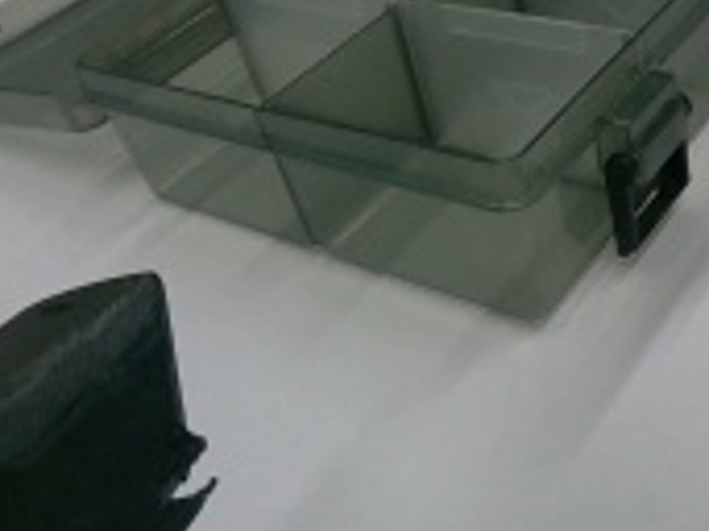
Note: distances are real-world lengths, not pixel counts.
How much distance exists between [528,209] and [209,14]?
132mm

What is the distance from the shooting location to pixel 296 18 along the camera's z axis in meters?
0.247

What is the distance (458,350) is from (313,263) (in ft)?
0.167

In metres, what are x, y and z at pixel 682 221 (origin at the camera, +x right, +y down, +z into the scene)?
(0.075, -0.010, 0.198)

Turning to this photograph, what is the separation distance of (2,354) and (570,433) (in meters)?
0.107

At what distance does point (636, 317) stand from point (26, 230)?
0.566ft

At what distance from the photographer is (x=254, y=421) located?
18.9 centimetres

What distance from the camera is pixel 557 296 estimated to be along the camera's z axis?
18.7cm

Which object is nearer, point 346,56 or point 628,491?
point 628,491

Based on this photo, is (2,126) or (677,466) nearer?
(677,466)

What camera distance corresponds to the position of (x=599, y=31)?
0.607 feet

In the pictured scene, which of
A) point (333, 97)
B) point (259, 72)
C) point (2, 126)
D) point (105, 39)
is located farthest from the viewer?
point (2, 126)

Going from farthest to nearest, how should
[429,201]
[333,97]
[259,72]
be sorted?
[259,72] > [333,97] > [429,201]

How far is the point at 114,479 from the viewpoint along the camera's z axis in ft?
0.277

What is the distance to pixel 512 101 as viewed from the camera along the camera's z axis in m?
0.214

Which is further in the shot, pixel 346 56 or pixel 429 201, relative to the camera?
pixel 346 56

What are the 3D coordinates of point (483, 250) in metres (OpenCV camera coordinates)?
(0.026, -0.003, 0.180)

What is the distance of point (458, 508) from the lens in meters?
0.157

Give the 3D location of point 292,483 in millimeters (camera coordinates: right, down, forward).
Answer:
(-11, 41, 173)

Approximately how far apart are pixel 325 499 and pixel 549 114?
10.1cm

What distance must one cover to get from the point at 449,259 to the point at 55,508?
12.3 centimetres

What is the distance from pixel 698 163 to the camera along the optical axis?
0.212 meters

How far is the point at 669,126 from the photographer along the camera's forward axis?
0.180m
